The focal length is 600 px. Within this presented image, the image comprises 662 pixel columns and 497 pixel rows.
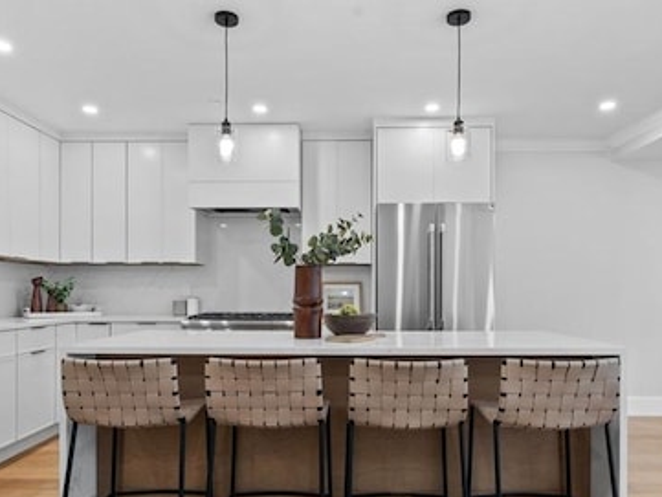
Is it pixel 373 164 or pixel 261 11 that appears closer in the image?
pixel 261 11

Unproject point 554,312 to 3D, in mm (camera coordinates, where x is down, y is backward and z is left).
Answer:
(595, -5497, -2047)

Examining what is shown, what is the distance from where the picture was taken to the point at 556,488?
2728mm

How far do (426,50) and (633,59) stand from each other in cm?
125

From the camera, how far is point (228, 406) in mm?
2342

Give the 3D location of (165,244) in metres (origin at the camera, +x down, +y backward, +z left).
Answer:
(-0.02, -5.27, 1.44)

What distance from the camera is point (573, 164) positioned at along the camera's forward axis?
5597mm

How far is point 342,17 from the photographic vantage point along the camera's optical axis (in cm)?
312

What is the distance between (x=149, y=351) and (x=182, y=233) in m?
2.86

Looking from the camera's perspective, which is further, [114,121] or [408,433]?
[114,121]

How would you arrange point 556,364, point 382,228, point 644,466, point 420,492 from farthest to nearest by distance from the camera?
point 382,228 → point 644,466 → point 420,492 → point 556,364

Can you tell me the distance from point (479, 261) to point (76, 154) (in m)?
3.58

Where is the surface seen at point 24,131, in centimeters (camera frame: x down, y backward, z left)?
(-90, -476, 238)

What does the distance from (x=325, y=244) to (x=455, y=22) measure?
131cm

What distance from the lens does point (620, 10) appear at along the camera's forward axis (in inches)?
119

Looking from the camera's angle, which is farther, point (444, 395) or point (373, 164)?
point (373, 164)

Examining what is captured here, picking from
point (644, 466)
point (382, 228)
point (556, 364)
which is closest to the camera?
point (556, 364)

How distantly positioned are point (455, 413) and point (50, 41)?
9.56ft

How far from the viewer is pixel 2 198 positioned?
4444mm

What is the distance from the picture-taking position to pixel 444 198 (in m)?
4.94

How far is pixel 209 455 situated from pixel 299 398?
430 mm

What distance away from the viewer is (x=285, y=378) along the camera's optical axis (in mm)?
2307

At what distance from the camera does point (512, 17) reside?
3.11 meters
